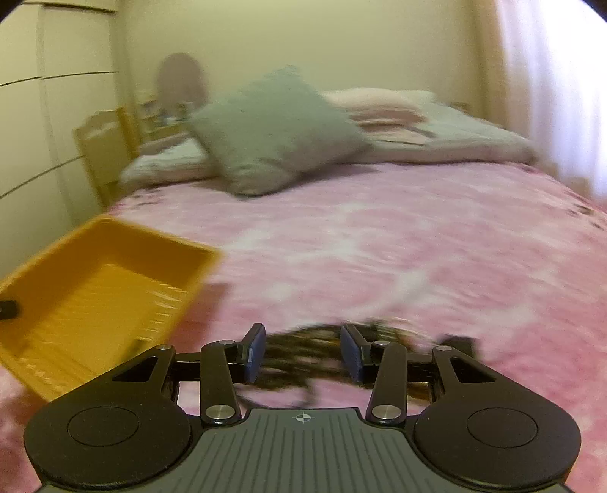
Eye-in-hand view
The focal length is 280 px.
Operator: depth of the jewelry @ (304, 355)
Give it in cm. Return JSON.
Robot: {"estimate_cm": 23.7}
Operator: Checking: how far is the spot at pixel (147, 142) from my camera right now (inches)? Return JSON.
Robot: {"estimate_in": 73.3}
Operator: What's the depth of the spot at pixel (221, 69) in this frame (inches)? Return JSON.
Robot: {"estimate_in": 65.7}
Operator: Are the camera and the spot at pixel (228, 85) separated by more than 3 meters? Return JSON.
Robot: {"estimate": false}
